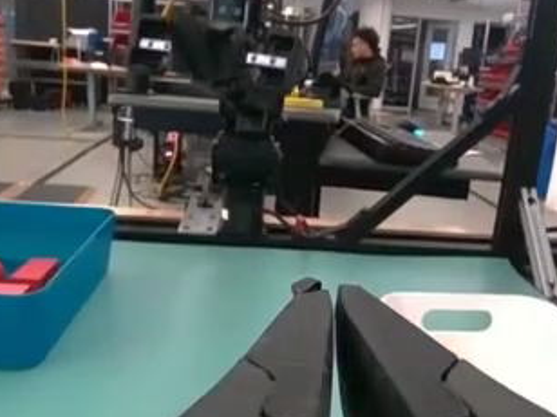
| point (418, 6) rearward offset from point (295, 58) (inches) | 144 |
| range to point (232, 242) (inches) | 33 |
| depth diff point (69, 221) - point (161, 345) (inches) | 6 |
| nearer item, point (420, 150) vs point (71, 37) | point (420, 150) |
| point (161, 345)–point (420, 150) distance (inches) | 32 |
